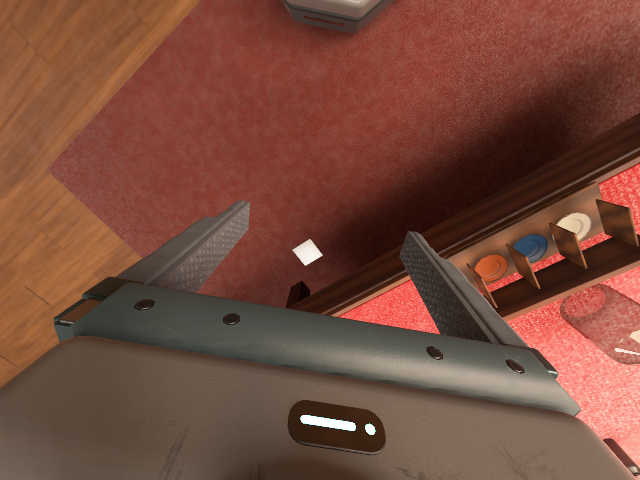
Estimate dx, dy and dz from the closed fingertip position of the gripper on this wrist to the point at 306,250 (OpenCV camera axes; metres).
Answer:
(-0.078, 0.064, 1.128)

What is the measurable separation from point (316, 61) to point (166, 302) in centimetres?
117.5

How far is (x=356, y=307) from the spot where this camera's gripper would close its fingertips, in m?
0.374

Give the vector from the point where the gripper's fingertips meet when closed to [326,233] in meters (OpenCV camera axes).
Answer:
(0.028, -0.025, 1.088)

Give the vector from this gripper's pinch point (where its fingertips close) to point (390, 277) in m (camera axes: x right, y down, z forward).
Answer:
(0.142, 0.087, 0.320)

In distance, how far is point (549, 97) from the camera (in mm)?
1012

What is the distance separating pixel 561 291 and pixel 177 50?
1.399m

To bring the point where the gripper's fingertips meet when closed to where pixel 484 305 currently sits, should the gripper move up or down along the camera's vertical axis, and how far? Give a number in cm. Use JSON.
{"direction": "down", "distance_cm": 4.0}

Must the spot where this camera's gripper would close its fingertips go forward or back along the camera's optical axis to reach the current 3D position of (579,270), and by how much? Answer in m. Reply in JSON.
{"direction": "forward", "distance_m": 0.196}

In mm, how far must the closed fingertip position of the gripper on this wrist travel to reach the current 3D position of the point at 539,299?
414

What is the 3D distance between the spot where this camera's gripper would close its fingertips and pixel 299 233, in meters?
1.100

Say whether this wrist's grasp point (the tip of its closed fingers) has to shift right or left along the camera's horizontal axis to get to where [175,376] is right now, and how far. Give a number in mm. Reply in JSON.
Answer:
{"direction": "left", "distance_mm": 36}

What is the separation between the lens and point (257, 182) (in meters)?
1.203

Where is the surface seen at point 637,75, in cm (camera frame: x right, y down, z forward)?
(122.6, -63.5, 97.1)

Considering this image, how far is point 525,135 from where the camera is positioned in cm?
107.2

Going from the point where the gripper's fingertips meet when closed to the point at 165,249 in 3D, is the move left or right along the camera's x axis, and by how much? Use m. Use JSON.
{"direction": "left", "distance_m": 0.077}

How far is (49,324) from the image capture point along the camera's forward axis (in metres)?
1.665

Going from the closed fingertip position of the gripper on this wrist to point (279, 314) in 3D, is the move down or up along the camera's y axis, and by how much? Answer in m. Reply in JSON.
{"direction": "down", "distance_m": 0.031}

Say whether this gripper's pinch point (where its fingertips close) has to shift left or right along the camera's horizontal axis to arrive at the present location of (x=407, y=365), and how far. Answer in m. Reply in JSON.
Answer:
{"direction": "right", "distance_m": 0.017}

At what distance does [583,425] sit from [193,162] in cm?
135.7
